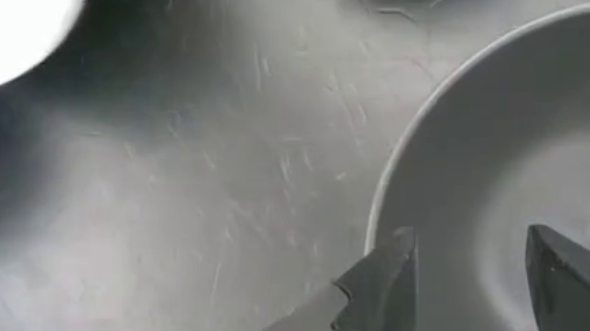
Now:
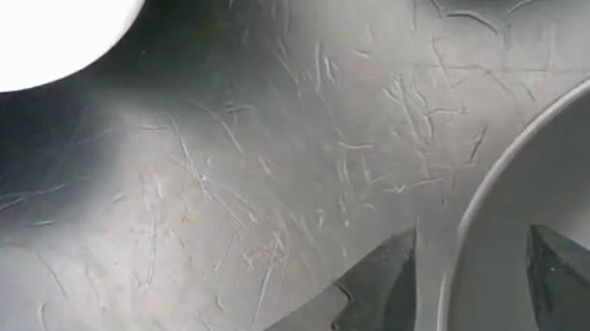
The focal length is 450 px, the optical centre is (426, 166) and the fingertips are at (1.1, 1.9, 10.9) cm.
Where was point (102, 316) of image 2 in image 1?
[48, 323]
